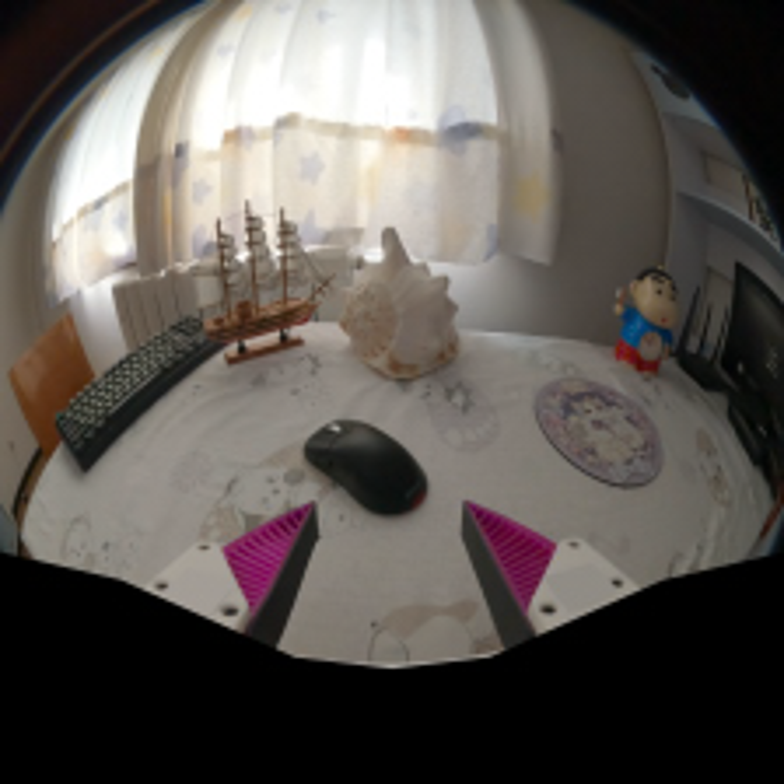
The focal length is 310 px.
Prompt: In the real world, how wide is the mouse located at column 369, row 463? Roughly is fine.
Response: Around 6cm, I'd say.

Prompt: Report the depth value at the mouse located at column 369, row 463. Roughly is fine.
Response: Estimated at 25cm.

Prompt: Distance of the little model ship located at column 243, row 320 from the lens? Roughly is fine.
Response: 40cm, roughly.

